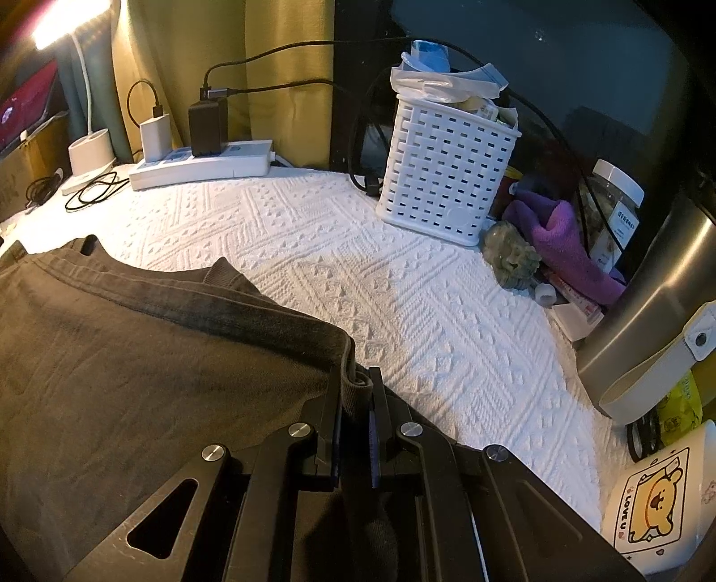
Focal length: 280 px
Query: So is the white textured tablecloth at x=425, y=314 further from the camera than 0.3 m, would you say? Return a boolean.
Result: false
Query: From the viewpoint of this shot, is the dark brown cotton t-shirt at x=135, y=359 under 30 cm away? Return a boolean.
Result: true
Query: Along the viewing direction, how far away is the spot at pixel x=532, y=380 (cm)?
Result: It's roughly 14.4 cm from the lens.
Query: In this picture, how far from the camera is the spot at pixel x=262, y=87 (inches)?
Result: The spot at pixel x=262, y=87 sits about 8.6 in away.
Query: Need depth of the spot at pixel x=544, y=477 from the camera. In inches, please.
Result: It's about 4.1 in away.
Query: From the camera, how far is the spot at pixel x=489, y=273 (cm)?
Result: The camera is 20.8 cm from the spot at pixel x=489, y=273.
